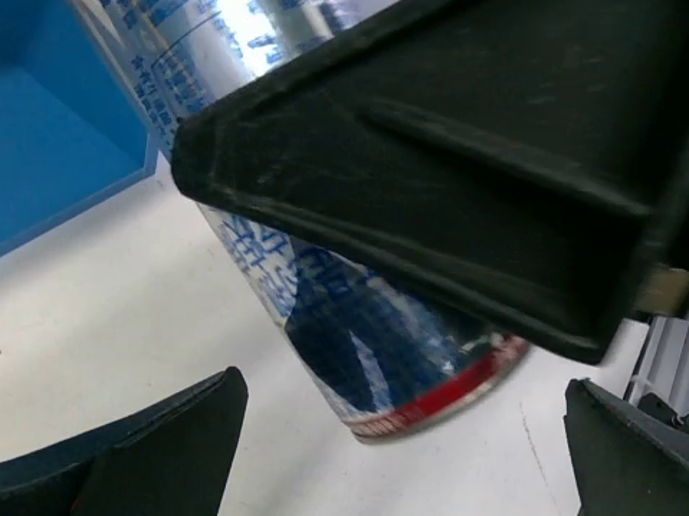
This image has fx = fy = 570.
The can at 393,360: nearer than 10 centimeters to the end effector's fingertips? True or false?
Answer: True
